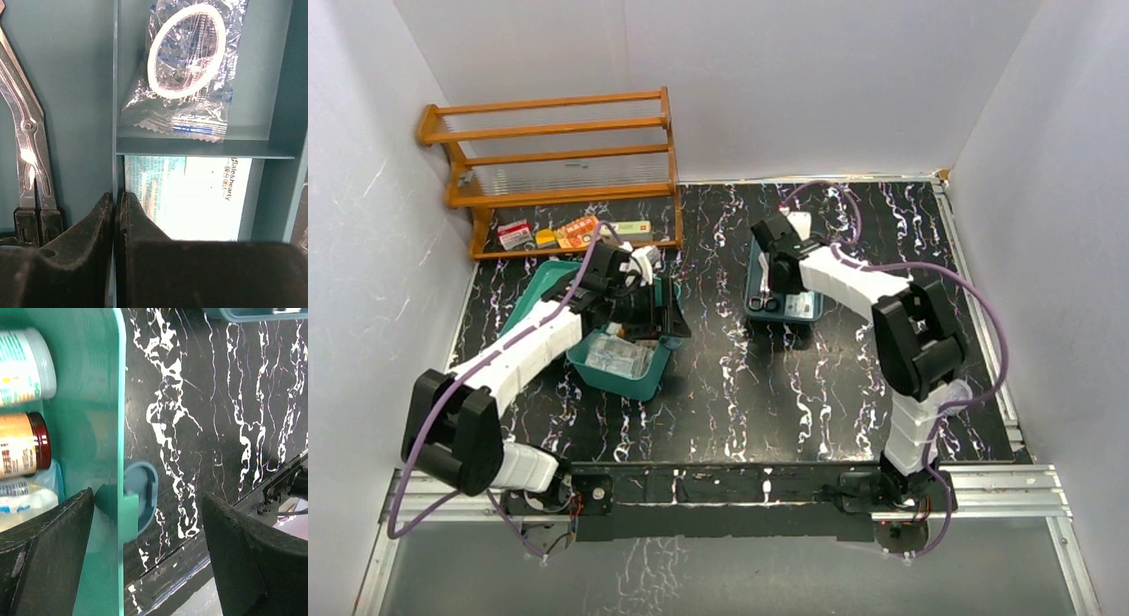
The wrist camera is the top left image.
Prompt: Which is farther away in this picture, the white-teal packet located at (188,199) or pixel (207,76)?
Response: The more distant is the white-teal packet located at (188,199).

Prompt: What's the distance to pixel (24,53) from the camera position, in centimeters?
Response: It's about 12.8 centimeters away.

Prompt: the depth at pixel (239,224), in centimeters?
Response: 15.3 centimeters, roughly.

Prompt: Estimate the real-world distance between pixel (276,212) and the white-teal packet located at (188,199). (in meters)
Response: approx 0.041 meters

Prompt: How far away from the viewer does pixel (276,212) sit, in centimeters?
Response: 14.1 centimeters, roughly.

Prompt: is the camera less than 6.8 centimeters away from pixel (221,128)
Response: no

